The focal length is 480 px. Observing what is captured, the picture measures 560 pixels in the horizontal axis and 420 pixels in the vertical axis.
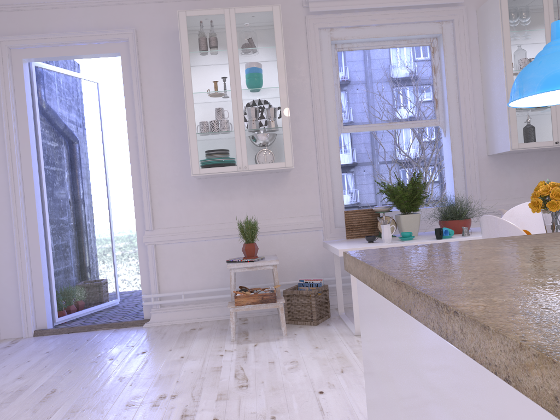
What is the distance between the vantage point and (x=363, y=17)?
4300mm

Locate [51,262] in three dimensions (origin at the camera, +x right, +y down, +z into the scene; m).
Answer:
(-2.07, 0.48, 4.40)

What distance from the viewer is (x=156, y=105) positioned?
4.21 metres

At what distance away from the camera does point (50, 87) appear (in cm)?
456

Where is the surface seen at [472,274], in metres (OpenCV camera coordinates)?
(0.29, 0.10, 0.73)

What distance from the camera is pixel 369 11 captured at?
431 cm

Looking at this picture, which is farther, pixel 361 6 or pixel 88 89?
pixel 88 89

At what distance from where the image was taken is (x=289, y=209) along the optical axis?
14.1 ft

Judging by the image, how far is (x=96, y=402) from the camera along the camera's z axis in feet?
8.40

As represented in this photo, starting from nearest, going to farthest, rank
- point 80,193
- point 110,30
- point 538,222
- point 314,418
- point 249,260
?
point 314,418 → point 538,222 → point 249,260 → point 110,30 → point 80,193

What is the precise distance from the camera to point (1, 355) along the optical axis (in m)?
3.63

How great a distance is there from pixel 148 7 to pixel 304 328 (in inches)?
118

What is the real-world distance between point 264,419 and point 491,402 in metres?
1.91

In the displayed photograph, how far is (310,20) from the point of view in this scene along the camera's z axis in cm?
427

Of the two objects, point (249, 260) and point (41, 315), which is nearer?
point (249, 260)

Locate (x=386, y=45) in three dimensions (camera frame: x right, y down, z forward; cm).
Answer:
(98, -152, 446)

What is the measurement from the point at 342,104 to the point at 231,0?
1328 millimetres

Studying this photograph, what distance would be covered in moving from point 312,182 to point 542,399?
3.93 meters

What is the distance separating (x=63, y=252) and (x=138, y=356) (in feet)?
5.75

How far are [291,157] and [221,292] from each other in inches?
53.1

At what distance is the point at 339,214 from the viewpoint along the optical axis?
435 centimetres

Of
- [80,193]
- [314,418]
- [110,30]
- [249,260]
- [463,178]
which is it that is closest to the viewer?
[314,418]

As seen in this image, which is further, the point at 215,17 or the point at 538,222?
the point at 215,17
